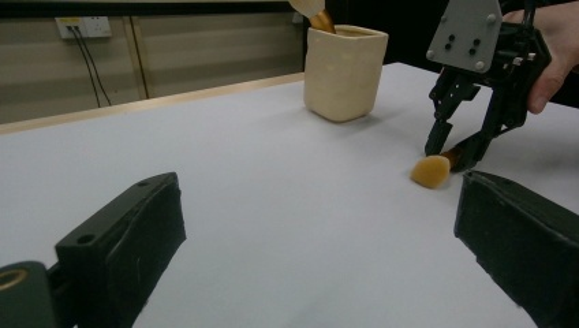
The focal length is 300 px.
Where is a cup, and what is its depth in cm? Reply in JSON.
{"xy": [344, 56], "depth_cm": 34.4}
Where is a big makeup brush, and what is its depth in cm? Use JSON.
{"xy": [316, 17], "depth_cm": 36.1}
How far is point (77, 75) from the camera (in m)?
1.197
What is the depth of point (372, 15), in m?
1.169
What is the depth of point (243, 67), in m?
1.677
